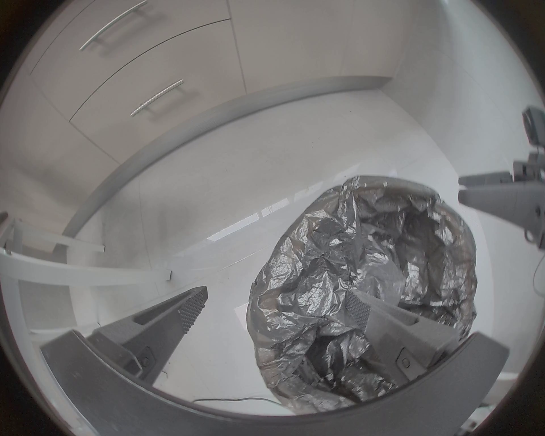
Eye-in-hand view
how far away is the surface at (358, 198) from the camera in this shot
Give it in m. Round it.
0.10 m
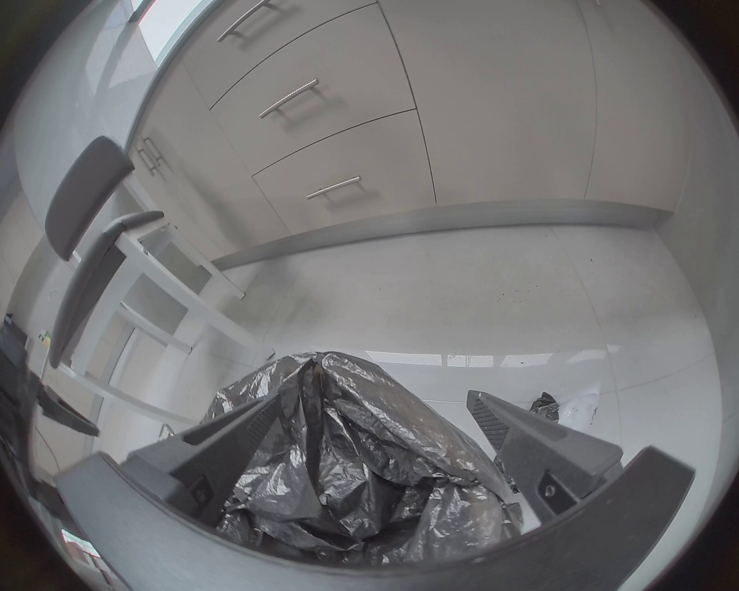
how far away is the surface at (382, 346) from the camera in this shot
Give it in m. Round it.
0.39 m
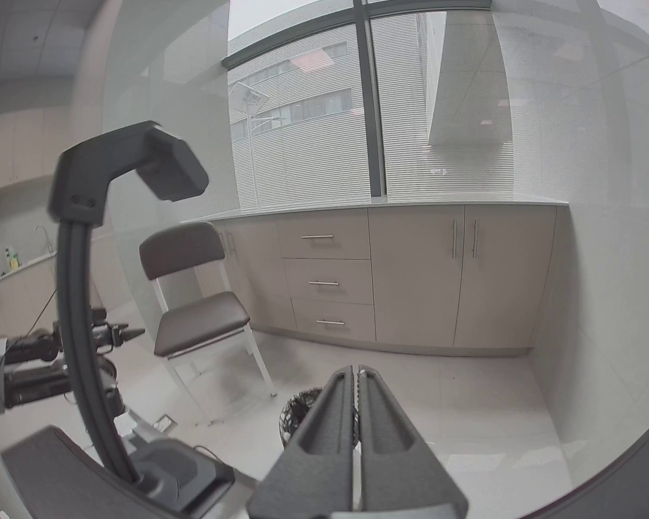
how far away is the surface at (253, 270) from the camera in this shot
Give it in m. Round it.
1.23 m
